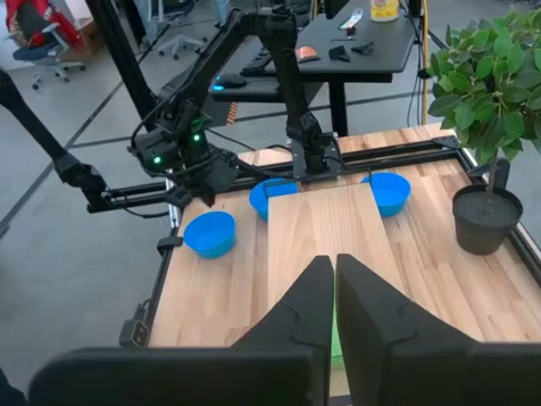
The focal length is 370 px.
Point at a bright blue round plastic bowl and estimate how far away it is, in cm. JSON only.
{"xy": [209, 237], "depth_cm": 85.0}
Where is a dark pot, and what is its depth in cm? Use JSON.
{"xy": [488, 214], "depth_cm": 68.3}
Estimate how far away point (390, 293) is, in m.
0.08
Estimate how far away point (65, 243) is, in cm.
222.2
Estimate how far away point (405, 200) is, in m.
0.80
